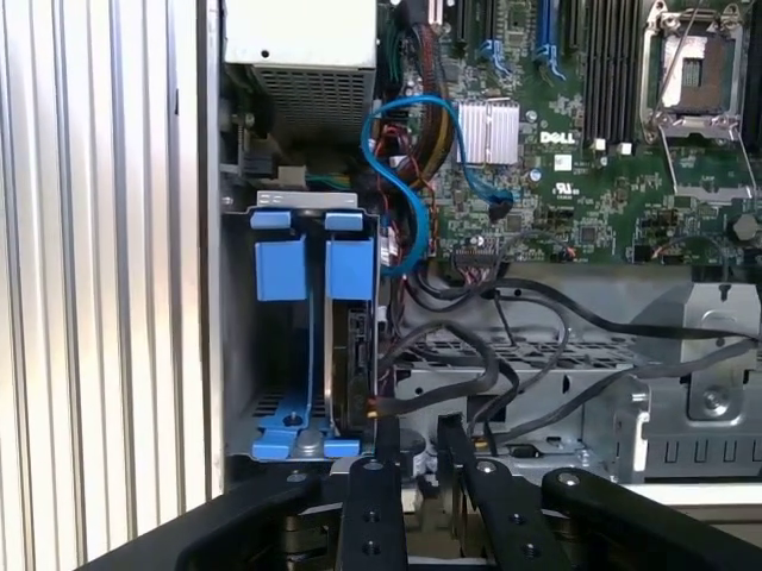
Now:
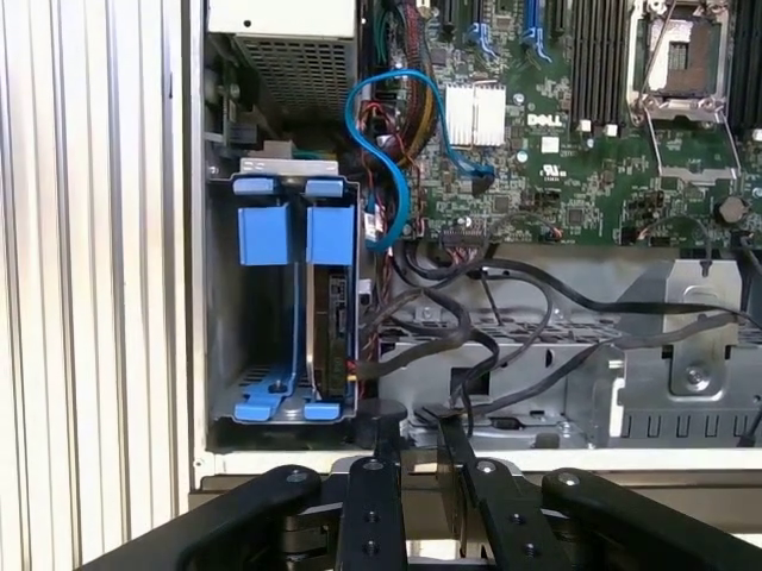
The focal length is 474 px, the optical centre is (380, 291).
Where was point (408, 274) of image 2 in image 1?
[420, 294]
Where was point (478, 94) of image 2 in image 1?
[490, 112]
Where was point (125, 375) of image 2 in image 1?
[132, 398]
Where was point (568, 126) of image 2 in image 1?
[581, 144]
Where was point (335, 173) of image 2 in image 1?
[354, 205]
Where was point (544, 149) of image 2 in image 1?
[557, 167]
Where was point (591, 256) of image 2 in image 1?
[603, 274]
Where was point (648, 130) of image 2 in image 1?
[662, 148]
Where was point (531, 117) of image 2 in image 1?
[544, 134]
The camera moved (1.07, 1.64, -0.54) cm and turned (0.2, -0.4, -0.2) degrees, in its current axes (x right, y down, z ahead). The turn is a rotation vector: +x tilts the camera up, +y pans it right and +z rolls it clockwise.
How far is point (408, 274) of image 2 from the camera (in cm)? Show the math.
Same point in image 1: (420, 294)
Lens distortion: small
Without the rotation = (420, 294) rotated by (-0.2, 0.4, 0.2) degrees = (423, 296)
Parallax in y = 296 - 274 = 22 px
Pixels from centre = 296 - 291 = 5 px
Depth = (focal length * move down - pixels from centre * move ahead) / parallax = (474 * 1.64 - 5 * (-0.54)) / 22 = (777.36 - (-2.7)) / 22 = 780.06 / 22 = 35.5 cm
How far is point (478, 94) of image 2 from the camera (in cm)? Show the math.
Same point in image 1: (490, 112)
Lens distortion: small
Without the rotation = (490, 112) rotated by (-0.2, 0.4, 0.2) degrees = (494, 114)
Parallax in y = 114 - 94 = 20 px
Pixels from centre = 114 - 291 = -177 px
Depth = (focal length * move down - pixels from centre * move ahead) / parallax = (474 * 1.64 - (-177) * (-0.54)) / 20 = (777.36 - 95.58) / 20 = 681.78 / 20 = 34.1 cm
